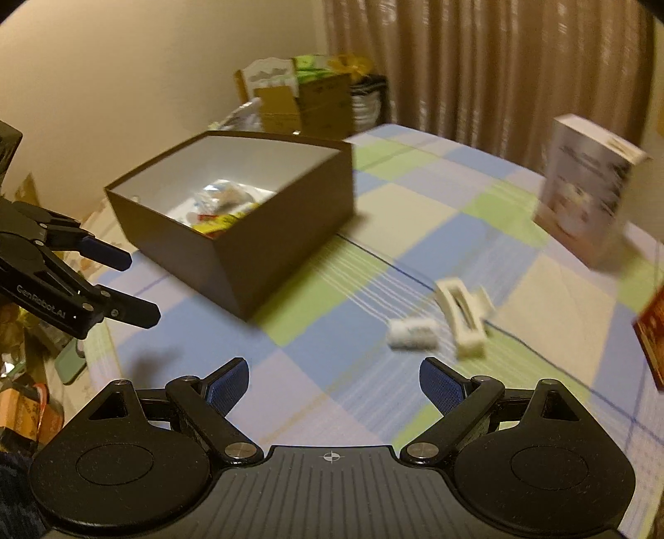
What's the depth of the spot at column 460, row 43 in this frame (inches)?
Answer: That's 40.9 in.
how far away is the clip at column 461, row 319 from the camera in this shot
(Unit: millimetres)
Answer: Estimated at 287 mm.
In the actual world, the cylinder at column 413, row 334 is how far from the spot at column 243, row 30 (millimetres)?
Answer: Roughly 1953 mm.
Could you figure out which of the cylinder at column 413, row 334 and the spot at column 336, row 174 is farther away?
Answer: Farther: the spot at column 336, row 174
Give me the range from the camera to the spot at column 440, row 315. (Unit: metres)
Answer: Its depth is about 0.325 m.
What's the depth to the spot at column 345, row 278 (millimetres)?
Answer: Roughly 376 mm from the viewpoint.
